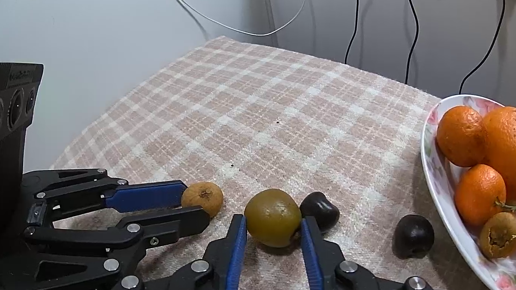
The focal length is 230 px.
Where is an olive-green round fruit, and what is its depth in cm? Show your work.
Location: (272, 217)
Edges: (247, 203), (297, 231)
Size in the image = sqrt((297 - 247)^2 + (231 - 203)^2) = 57 px
Real size: about 3.0 cm
Depth = focal length * real size / size in the image = 230 * 3.0 / 57 = 12.1 cm
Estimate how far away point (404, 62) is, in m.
0.35
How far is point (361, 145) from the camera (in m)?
0.17
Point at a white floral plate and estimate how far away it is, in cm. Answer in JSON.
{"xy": [435, 182], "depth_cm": 10.7}
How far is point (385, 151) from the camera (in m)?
0.16
